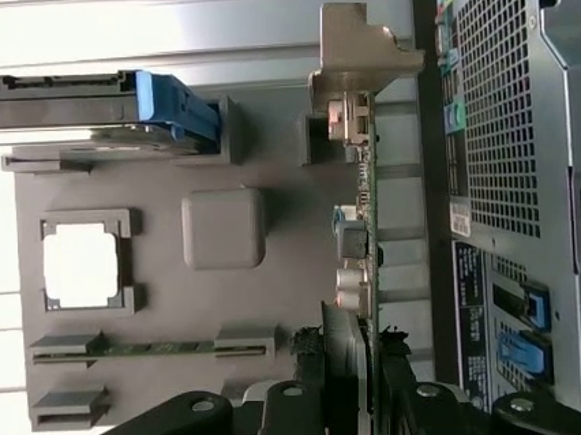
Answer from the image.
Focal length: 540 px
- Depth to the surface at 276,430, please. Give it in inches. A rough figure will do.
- 4 in
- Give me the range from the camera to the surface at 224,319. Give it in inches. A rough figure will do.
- 13 in
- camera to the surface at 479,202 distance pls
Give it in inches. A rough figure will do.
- 11 in
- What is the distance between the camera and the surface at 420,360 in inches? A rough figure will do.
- 14 in
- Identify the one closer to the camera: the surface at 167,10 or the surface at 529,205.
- the surface at 529,205
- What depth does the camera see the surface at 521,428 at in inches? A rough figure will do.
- 4 in
